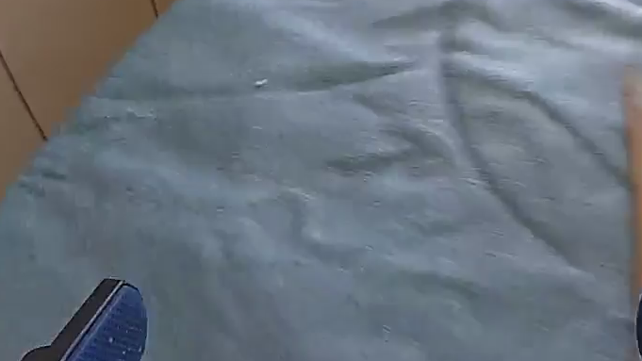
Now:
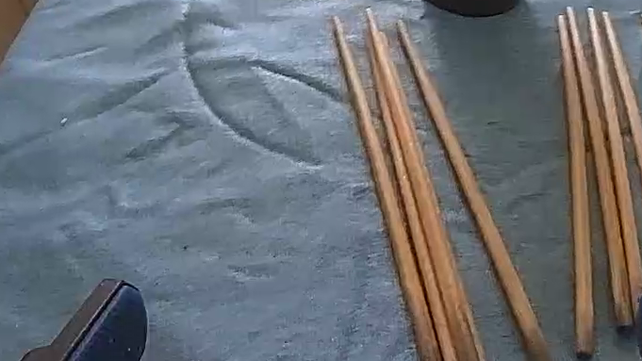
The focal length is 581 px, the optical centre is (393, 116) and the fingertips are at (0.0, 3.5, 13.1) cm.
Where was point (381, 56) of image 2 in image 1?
out of view
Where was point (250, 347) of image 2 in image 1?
out of view
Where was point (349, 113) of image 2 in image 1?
[628, 208]
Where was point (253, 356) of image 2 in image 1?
out of view
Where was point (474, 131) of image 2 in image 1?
out of view
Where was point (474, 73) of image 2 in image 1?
out of view
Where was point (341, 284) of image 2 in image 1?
out of view
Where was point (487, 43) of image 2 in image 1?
out of view
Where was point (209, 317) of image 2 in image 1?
out of view
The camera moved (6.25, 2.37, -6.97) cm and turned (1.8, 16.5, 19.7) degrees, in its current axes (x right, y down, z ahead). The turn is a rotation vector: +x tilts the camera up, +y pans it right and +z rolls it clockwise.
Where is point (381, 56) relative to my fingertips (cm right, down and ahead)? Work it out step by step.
Match in image 1: out of view, so can't triangulate
Estimated depth ≈ 33.2 cm
Right of the camera = (x - centre x) * depth / focal length = (381 - 393) * 33.2 / 581 = -0.7 cm
Down from the camera = (y - centre y) * depth / focal length = (56 - 116) * 33.2 / 581 = -3.4 cm
From the fingertips = (right, down, depth) - fingertips = (-0.7, -3.4, 33.2) - (0.0, 3.5, 13.1) = (-0.7, -6.9, 20.1) cm
Would closing now pinch that exact spot? no
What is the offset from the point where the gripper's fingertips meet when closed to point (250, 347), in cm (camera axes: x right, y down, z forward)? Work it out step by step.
Match in image 1: out of view, so can't triangulate
Estimated depth ≈ 21.4 cm
Right of the camera ≈ -5.7 cm
Down from the camera ≈ 9.2 cm
From the fingertips = (right, down, depth) - fingertips = (-5.7, 9.2, 21.4) - (0.0, 3.5, 13.1) = (-5.7, 5.7, 8.3) cm
Would closing now pinch that exact spot? no
